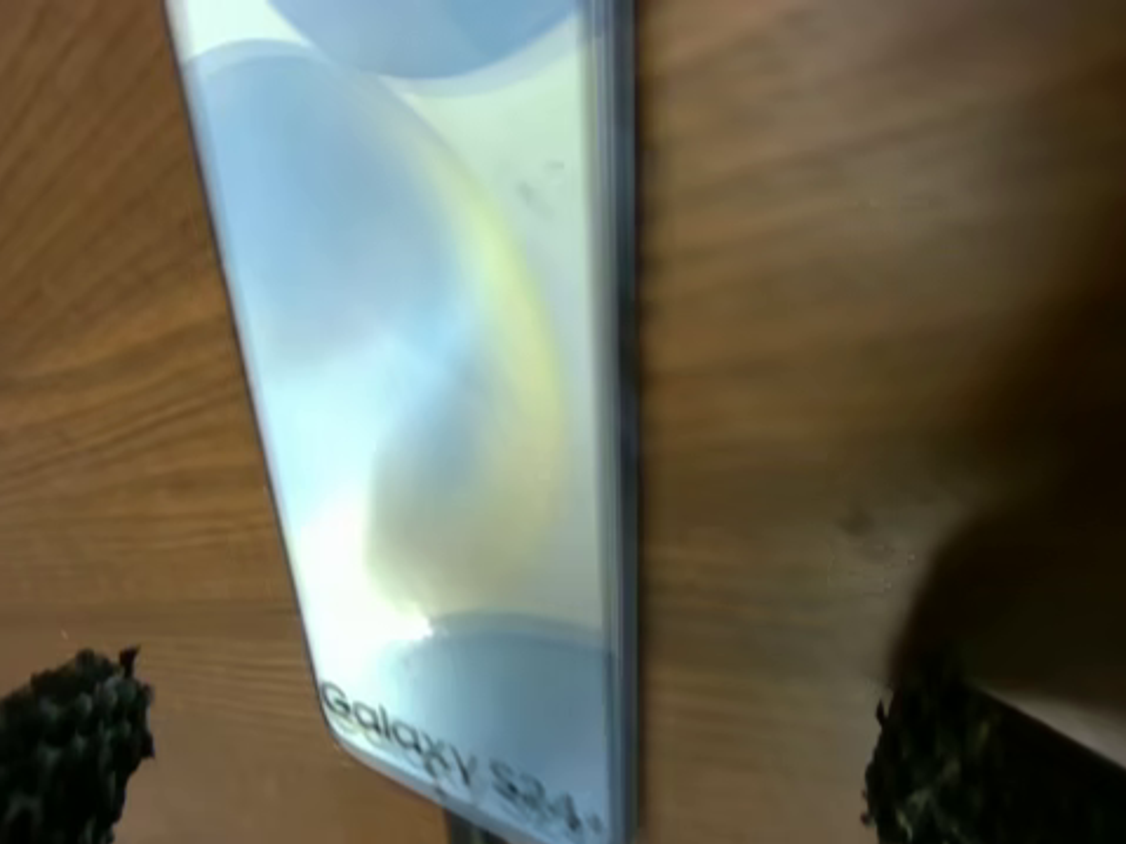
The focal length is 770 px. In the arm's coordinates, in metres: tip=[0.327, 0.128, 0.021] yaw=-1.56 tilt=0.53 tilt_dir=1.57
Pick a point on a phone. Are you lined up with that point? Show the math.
Phone: at (414, 125)
Spot straight below the gripper: (602, 595)
Offset right in the picture: about -0.029 m
Offset up in the picture: about 0.064 m
Picture right, in the arm's axes = (cos(yaw), sin(yaw)) = (cos(-1.56), sin(-1.56)) = (0.011, -1.000)
Picture up, in the arm's axes = (-sin(yaw), cos(yaw)) = (1.000, 0.011)
Move = offset right * picture right + offset up * picture up = -0.029 * (0.011, -1.000) + 0.064 * (1.000, 0.011) = (0.064, 0.030) m
Goal = tip + move = (0.327, 0.128) + (0.064, 0.030) = (0.391, 0.158) m
Length of the move = sqrt(0.064^2 + 0.030^2) = 0.071 m
Lined up (within 0.02 m)? 0.071 >= 0.02, so no
